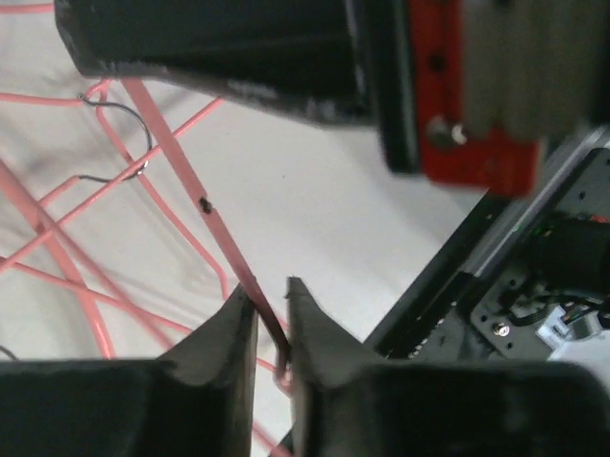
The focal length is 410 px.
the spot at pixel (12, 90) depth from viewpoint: 0.237 meters
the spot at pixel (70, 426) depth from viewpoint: 0.030 meters
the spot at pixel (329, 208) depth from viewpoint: 0.312 meters
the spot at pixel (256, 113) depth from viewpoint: 0.286 meters
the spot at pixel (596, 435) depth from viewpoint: 0.032 meters
